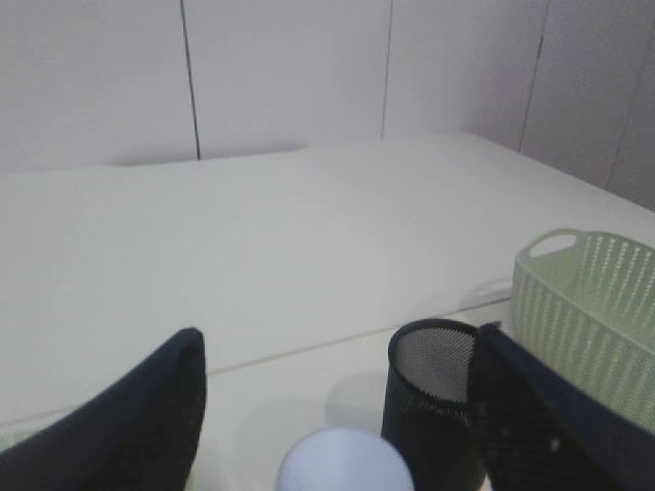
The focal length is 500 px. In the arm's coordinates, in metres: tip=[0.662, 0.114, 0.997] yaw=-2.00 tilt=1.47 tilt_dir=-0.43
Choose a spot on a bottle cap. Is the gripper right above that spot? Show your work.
Bottle cap: at (342, 471)
Going straight down, the gripper lands at: (327, 475)
Gap right in the picture ≈ 0.005 m
Gap up in the picture ≈ 0.002 m
Picture right, in the arm's axes = (cos(yaw), sin(yaw)) = (cos(-2.00), sin(-2.00)) = (-0.416, -0.909)
Picture up, in the arm's axes = (-sin(yaw), cos(yaw)) = (0.909, -0.416)
Move = gap right × picture right + gap up × picture up = 0.005 × (-0.416, -0.909) + 0.002 × (0.909, -0.416) = (0.000, -0.005) m
New position = tip + move = (0.662, 0.114) + (0.000, -0.005) = (0.662, 0.109) m
Length of the move = √(0.000² + (-0.005)²) = 0.005 m
Lined up (within 0.02 m)? 0.005 < 0.02, so yes
